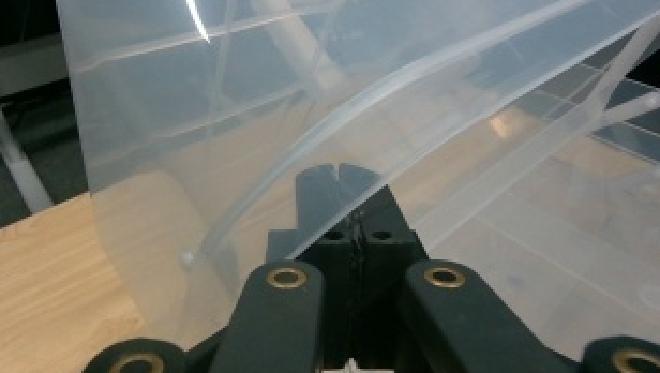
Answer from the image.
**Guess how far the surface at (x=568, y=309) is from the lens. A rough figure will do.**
About 36 centimeters from the camera.

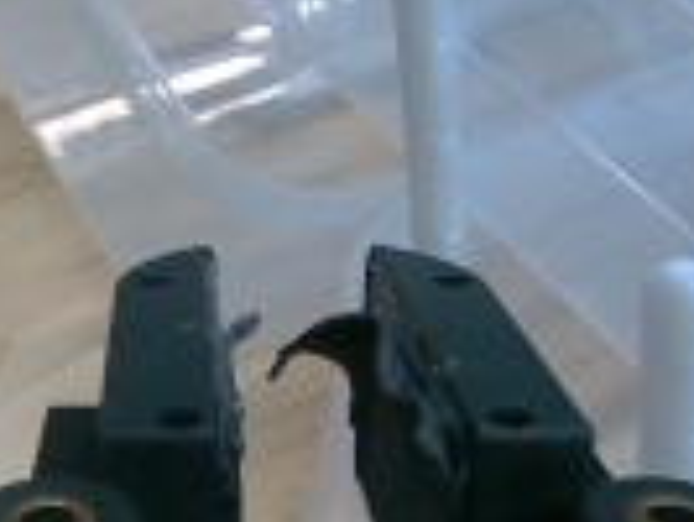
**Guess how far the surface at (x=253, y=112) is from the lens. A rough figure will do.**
About 40 centimeters from the camera.

